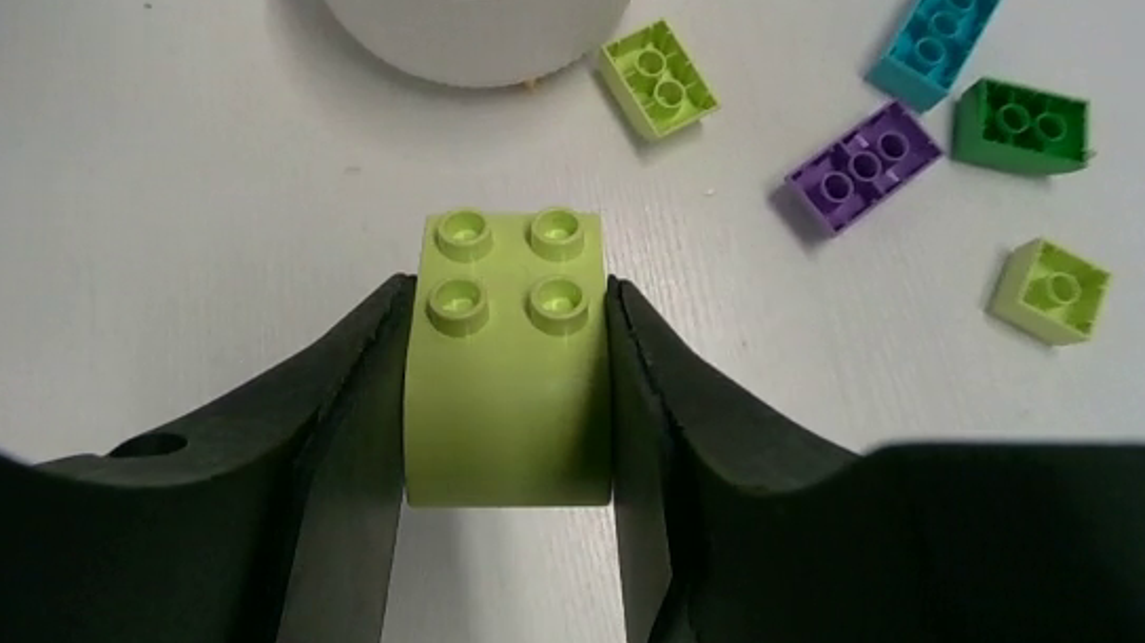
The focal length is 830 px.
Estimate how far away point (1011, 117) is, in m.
0.359
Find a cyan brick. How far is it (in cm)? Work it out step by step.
Position in the image: (937, 32)
Opposite edges: (903, 17), (968, 55)
Size in pixels = √((968 − 903)² + (55 − 17)²) = 75 px
True size ≈ 3.4 cm
Distance from the camera = focal length × true size / size in pixels = 830 × 3.4 / 75 = 37.6 cm
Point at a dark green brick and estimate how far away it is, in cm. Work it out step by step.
Position in the image: (1023, 127)
Opposite edges: (1012, 174), (1032, 90)
Size in pixels = √((1032 − 1012)² + (174 − 90)²) = 86 px
True size ≈ 3.8 cm
Distance from the camera = focal length × true size / size in pixels = 830 × 3.8 / 86 = 36.7 cm
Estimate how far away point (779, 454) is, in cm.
7.5
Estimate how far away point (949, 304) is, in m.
0.348
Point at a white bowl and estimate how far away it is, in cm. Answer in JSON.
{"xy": [507, 36], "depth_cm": 30.1}
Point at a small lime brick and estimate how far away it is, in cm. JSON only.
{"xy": [1051, 291], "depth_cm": 33.1}
